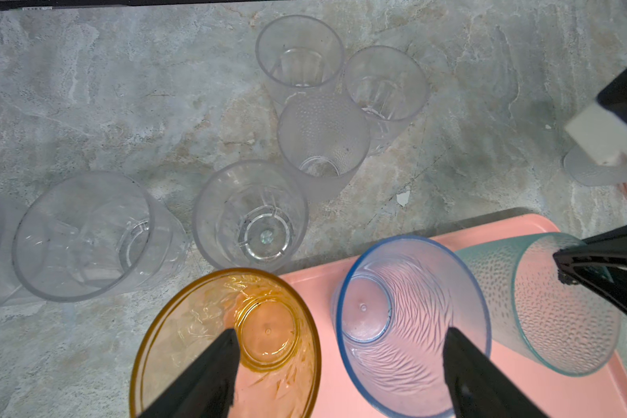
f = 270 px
I need the approach-axis distance from the fingertips to the salmon-pink tray at (601, 394).
(A) 4.9 centimetres
(B) 1.5 centimetres
(C) 2.7 centimetres
(D) 8.9 centimetres
(D) 8.9 centimetres
Point the gripper at the salmon-pink tray at (601, 394): going by the camera picture, up or down?
(A) up
(B) down
(B) down
If you want to line up with the salmon-pink tray at (601, 394), is it a left or a right move?
(A) left
(B) right
(B) right
